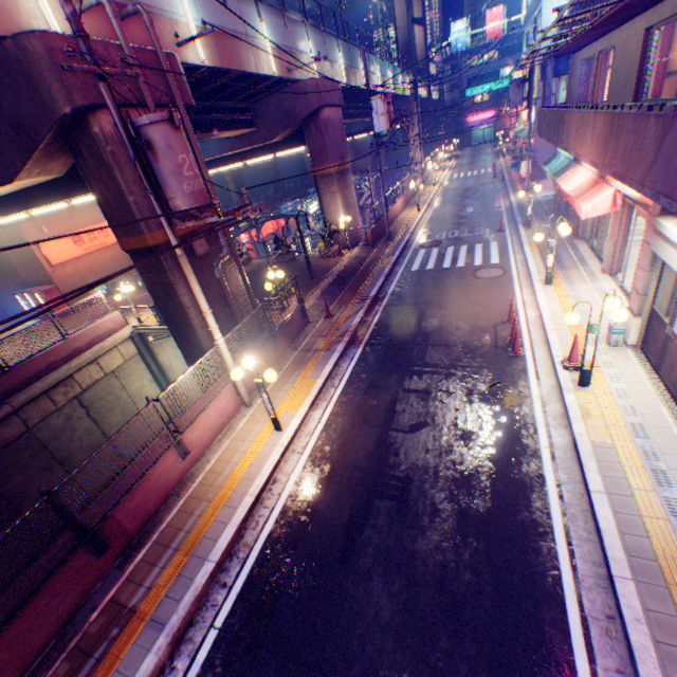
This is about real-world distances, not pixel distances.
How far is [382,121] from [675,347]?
54.8 feet

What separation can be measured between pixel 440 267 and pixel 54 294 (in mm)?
24012

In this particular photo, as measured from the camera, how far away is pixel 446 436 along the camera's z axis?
25.7ft

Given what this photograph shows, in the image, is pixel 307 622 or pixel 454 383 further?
pixel 454 383

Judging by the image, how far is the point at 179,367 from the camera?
19.8m

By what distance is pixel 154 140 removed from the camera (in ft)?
20.1

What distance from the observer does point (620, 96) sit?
10.3m

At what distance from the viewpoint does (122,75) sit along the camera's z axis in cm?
638

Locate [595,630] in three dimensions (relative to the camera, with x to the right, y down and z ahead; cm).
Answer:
(344, 392, 454)

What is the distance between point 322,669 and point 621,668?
3839mm

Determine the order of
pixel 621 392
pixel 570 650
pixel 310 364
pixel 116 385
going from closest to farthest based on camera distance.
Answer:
pixel 570 650 → pixel 621 392 → pixel 310 364 → pixel 116 385

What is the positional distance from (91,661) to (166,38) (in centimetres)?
1510

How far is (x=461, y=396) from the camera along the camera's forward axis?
885 cm

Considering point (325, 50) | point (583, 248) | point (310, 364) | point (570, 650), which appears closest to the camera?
point (570, 650)

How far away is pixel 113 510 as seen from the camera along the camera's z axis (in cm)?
662

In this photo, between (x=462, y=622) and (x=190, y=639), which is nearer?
(x=462, y=622)

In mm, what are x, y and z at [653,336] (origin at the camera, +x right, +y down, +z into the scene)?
(7296, -37, 7848)

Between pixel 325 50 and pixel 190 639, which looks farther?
pixel 325 50

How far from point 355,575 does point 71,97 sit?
11.1 meters

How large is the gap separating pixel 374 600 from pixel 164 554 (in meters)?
4.15

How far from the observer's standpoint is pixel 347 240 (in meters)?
20.9

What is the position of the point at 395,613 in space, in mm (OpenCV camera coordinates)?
(867, 4204, 5184)

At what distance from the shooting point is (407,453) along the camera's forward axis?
7.67 m
